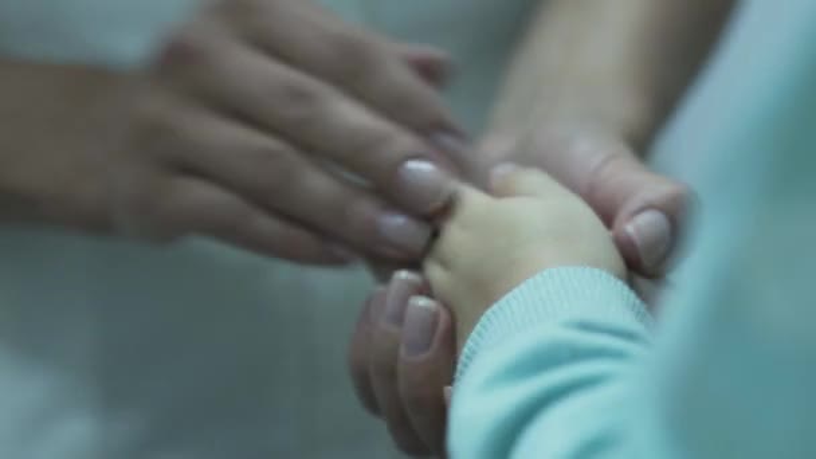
What's the range from the camera to the knit cuff at pixel <554, 308>? Reply in plain English.
Answer:
The knit cuff at pixel <554, 308> sits about 55.7 cm away.
Say how far pixel <30, 2> is from the knit cuff at pixel <554, 308>. Reply in plain English.
Answer:
28.8 cm
For this image, determine the depth of pixel <30, 2>. Reply in plain English.
Answer:
74.0 cm or so.
Which is the far one, pixel <577, 7> or pixel <581, 297>? Reply in plain English.
Answer:
It would be pixel <577, 7>.
Tell me how far into the scene pixel <444, 314> sits, measured from the camera. Reply in plain English.
Answer:
The depth is 62.7 cm.
Give an estimate of the distance between pixel <444, 314> and pixel <581, 297>. Reply in plain English.
Answer:
Somewhere around 7.8 cm.
